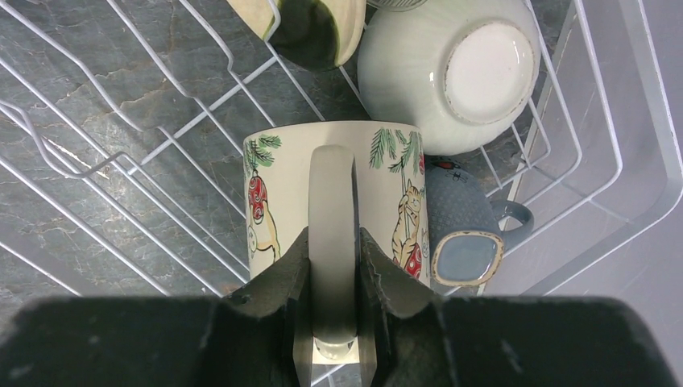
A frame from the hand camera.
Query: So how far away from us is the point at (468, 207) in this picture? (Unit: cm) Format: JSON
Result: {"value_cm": 21.5}
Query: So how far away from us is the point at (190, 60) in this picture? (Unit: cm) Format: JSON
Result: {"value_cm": 24.0}
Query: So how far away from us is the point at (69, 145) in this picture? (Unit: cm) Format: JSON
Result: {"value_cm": 24.6}
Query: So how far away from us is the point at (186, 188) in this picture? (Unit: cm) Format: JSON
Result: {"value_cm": 27.4}
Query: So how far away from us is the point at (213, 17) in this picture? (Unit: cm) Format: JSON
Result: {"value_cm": 23.3}
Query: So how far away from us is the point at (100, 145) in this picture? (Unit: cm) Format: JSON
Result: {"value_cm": 25.0}
